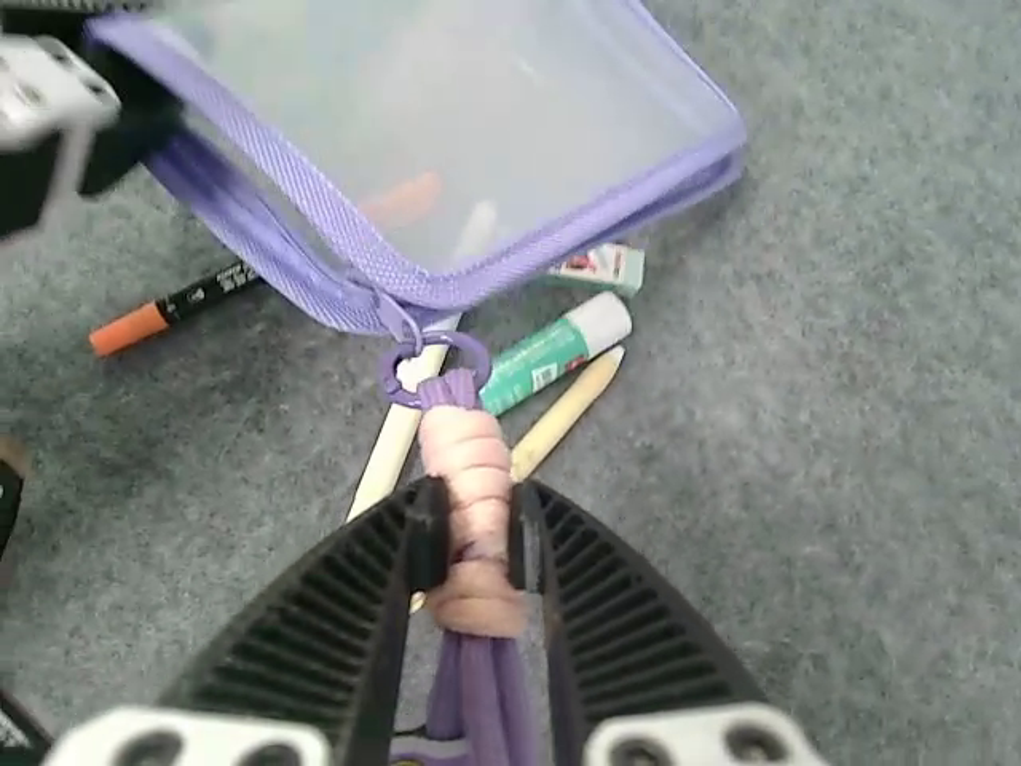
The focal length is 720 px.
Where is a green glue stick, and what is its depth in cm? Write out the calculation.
Location: (551, 356)
Edges: (539, 331), (566, 374)
Size in pixels = √((566 − 539)² + (374 − 331)²) = 51 px
True size ≈ 1.9 cm
Distance = focal length × true size / size in pixels = 720 × 1.9 / 51 = 26.8 cm
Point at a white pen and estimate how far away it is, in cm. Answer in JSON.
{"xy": [390, 457], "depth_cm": 26.3}
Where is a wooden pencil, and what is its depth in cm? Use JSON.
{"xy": [567, 412], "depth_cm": 27.5}
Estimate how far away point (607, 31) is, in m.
0.313
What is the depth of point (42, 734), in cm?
23.6
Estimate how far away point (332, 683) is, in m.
0.086
